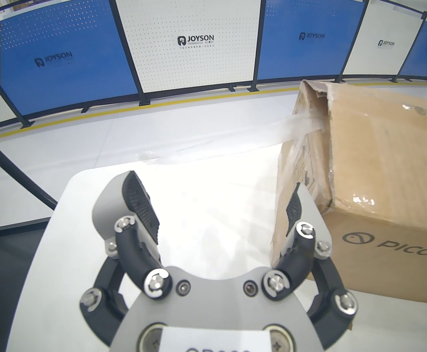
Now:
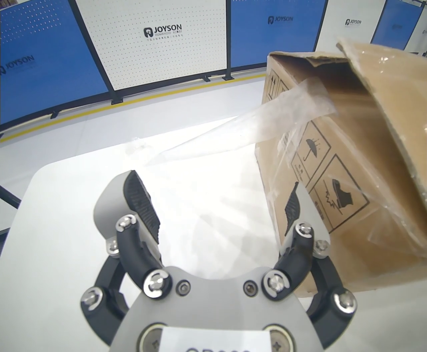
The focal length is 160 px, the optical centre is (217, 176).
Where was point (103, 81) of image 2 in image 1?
[134, 82]
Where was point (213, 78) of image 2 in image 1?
[238, 89]
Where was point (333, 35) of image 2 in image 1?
[364, 55]
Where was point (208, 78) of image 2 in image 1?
[234, 88]
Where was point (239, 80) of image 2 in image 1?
[263, 92]
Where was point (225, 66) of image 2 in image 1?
[251, 78]
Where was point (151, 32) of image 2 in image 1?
[185, 41]
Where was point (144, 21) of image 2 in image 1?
[179, 29]
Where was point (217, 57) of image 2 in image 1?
[244, 69]
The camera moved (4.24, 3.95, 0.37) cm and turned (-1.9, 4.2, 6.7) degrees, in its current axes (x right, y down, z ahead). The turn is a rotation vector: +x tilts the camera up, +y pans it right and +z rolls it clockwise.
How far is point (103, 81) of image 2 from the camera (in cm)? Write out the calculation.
In image 1: (134, 82)
Lens distortion: too large to triangulate
Depth by eye ≈ 172.1 cm
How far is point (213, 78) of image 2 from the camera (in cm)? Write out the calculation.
In image 1: (238, 89)
Lens distortion: small
Corrected for the turn = (238, 89) rotated by (1.9, -4.2, -6.7) degrees = (216, 81)
Parallax in x = 216 − 213 = 3 px, too small to triangulate
Depth by eye ≈ 222.1 cm
